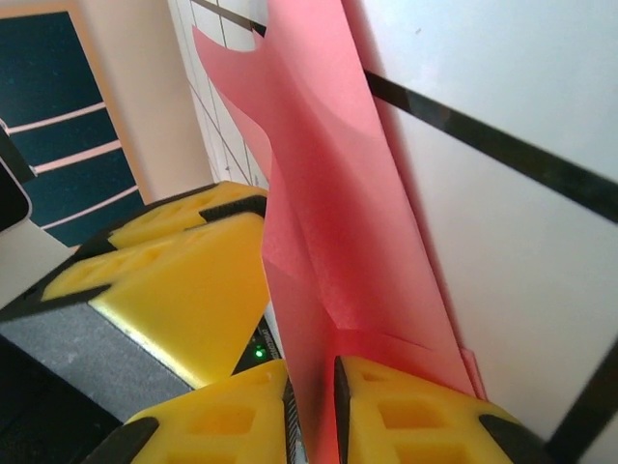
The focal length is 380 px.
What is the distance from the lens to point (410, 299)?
78 mm

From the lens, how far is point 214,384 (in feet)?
0.247

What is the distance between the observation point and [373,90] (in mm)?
72

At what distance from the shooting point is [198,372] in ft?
0.273

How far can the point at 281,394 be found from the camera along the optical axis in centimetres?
7.1

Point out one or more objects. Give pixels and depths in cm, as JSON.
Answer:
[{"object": "pink sheet", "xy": [328, 193], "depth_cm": 9.0}]

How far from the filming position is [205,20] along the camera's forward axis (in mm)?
228

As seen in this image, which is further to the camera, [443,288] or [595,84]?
[443,288]

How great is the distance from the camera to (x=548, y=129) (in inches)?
1.62

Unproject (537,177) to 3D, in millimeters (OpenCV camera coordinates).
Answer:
(27, -7, 44)

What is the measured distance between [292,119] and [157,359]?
63mm

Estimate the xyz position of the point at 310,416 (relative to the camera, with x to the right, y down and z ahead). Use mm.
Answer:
(0, 40, 84)

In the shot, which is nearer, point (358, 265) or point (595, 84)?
point (595, 84)

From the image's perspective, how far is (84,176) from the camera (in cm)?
54.1

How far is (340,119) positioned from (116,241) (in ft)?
0.280

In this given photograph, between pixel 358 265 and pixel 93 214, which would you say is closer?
pixel 358 265

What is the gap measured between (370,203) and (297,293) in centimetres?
2.7
